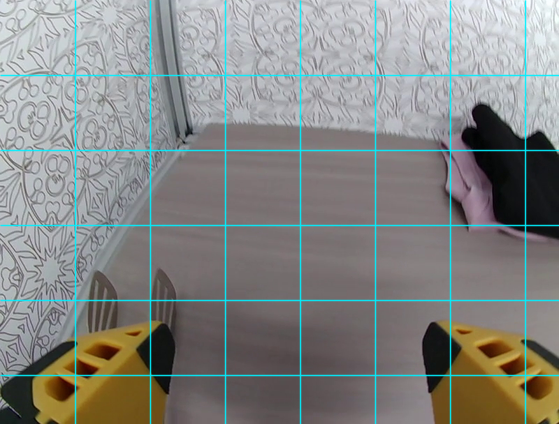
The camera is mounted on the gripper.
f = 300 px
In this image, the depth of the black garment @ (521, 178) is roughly 23.4 cm.
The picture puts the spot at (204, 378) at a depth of 16.8 cm.
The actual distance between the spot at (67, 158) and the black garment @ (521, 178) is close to 48.2 cm.
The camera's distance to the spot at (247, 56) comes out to 38.6 cm.
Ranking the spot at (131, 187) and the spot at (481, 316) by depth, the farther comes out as the spot at (131, 187).
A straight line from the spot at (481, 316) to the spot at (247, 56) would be 43.2 cm long.
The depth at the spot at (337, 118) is 43.1 cm.
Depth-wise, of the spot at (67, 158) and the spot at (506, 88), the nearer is the spot at (67, 158).
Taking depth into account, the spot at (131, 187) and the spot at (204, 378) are 28.8 cm apart.
